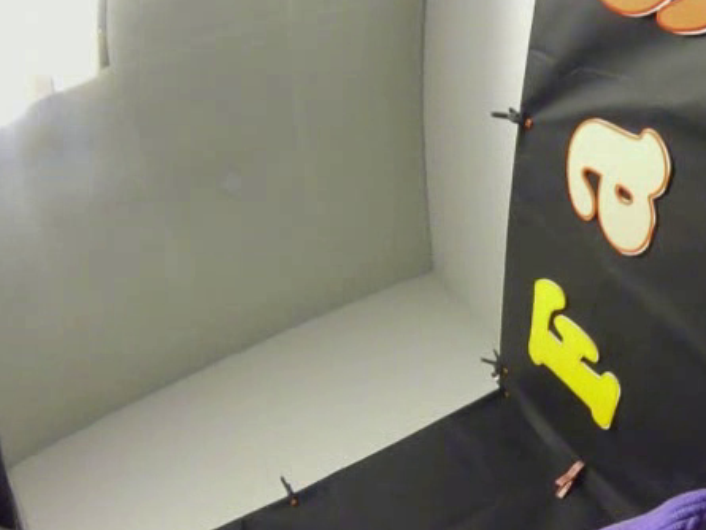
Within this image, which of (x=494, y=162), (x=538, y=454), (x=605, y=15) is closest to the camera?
(x=605, y=15)

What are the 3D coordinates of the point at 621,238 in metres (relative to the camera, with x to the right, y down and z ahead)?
(0.395, -0.051, 0.682)

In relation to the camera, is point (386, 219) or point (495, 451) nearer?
point (495, 451)

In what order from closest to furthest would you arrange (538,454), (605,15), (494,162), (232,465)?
(605,15) < (538,454) < (494,162) < (232,465)

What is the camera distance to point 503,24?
1.427m

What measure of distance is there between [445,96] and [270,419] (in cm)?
172.8

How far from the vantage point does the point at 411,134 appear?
231.1 centimetres

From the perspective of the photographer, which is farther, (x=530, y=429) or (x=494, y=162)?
(x=494, y=162)

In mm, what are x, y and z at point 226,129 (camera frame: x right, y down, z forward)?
(-572, -607, 1988)

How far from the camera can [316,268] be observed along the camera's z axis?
2.560m

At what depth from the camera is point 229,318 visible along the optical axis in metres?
2.518

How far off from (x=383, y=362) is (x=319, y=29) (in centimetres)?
166.2

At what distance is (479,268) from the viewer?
82.35 inches

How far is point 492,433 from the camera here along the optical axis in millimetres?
1214

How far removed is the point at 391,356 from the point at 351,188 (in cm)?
89.6

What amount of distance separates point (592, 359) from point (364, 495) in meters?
0.753

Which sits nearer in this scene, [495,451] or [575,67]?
[575,67]

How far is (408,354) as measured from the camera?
7.619ft

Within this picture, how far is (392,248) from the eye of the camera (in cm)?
265.3

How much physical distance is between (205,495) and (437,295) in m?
1.583

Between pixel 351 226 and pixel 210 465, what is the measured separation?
1415 mm

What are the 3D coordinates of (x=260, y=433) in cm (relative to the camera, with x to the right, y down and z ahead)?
(-47.6, 81.2, 220.3)

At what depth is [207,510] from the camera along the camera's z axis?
74.73 inches
